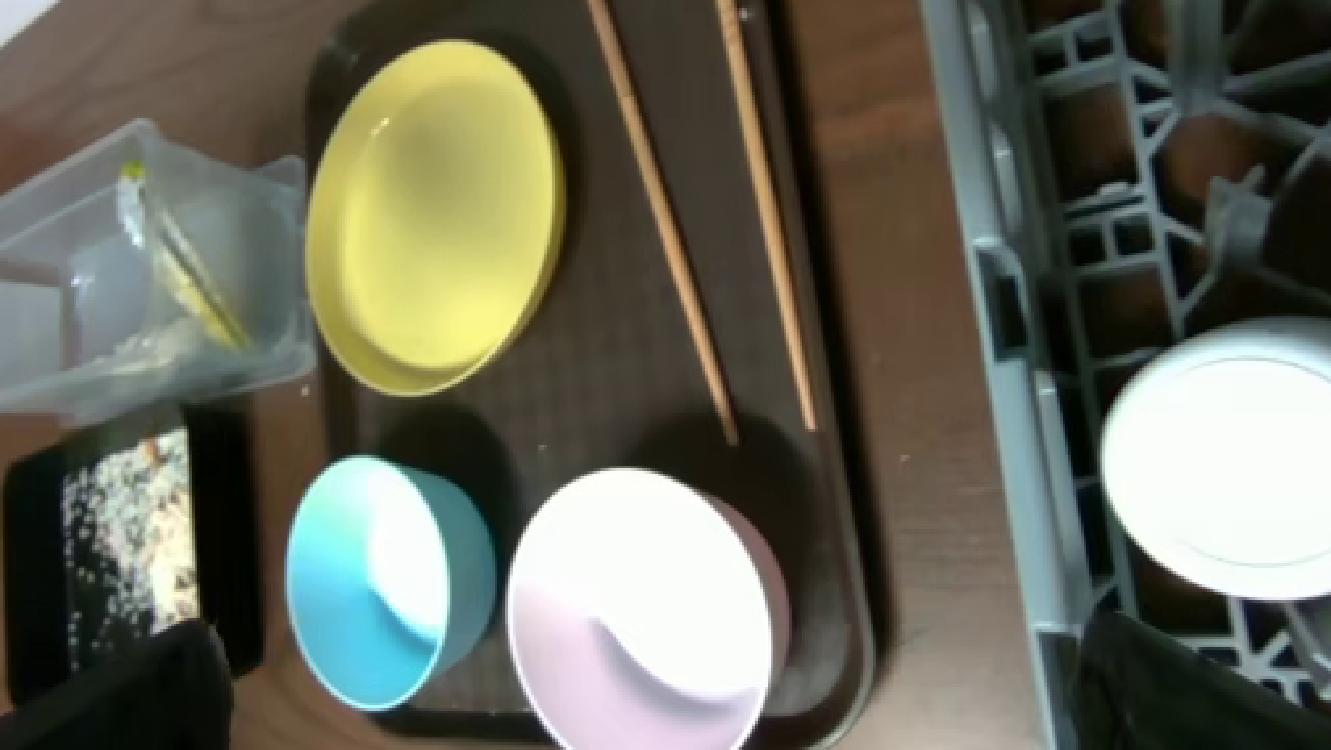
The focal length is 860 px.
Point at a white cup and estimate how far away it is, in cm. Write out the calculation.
Location: (1287, 467)
Endpoints: (1283, 317), (1283, 601)
Apparent size = 601 - 317 = 284 px
Actual size ≈ 6.0 cm
Depth = focal length * actual size / apparent size = 860 * 6.0 / 284 = 18.2 cm
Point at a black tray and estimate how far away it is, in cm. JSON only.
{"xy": [130, 540], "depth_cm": 61.8}
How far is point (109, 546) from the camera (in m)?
0.634
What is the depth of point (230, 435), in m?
0.541
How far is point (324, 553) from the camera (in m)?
0.452
